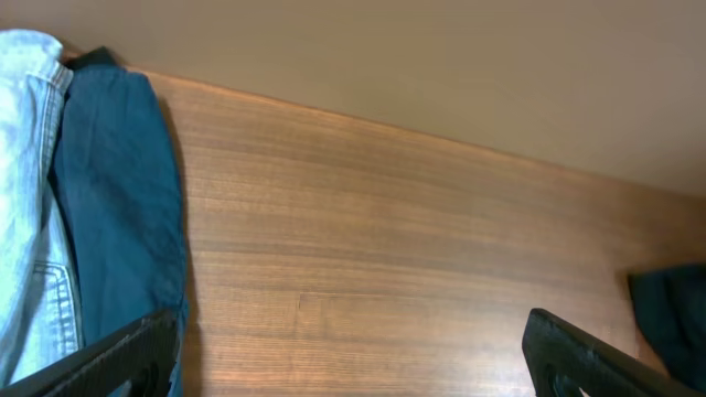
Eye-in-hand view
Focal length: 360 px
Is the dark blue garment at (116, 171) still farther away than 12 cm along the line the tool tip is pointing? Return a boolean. true
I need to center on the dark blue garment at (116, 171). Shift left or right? left
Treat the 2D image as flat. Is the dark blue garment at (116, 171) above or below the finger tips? above
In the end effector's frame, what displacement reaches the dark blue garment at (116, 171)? left by 25.6 cm, down by 6.9 cm and forward by 28.6 cm
